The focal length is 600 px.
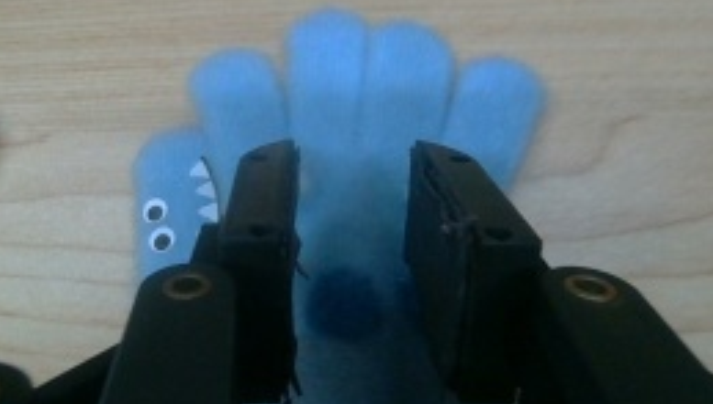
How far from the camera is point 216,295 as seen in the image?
0.068 m

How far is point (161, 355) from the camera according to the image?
5.9 cm

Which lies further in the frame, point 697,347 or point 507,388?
point 697,347

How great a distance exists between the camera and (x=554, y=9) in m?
0.149

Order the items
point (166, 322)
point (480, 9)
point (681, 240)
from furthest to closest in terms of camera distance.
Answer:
point (480, 9) > point (681, 240) > point (166, 322)

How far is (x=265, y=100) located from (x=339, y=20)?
2.8cm

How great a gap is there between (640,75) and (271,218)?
0.103m

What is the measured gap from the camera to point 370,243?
0.342 feet

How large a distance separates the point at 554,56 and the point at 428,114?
4.5cm

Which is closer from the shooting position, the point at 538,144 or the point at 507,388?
the point at 507,388

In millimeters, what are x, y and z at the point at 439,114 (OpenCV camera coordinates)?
(16, -17, 118)

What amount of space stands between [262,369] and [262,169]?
30 millimetres

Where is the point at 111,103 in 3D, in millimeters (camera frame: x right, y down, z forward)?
(-61, -25, 142)

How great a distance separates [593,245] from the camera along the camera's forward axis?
126 mm

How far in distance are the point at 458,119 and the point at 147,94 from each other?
0.250 feet

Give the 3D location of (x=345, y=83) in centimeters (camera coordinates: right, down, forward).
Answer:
(-0.2, -2.4, 12.1)

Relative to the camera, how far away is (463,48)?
14.5 cm

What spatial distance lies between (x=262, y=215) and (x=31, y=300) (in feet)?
0.247

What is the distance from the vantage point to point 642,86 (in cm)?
14.0

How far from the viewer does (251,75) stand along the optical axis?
12.8 cm

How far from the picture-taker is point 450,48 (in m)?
0.145

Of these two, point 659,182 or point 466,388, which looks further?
point 659,182

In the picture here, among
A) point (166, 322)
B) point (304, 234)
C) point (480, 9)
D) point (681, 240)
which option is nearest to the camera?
point (166, 322)
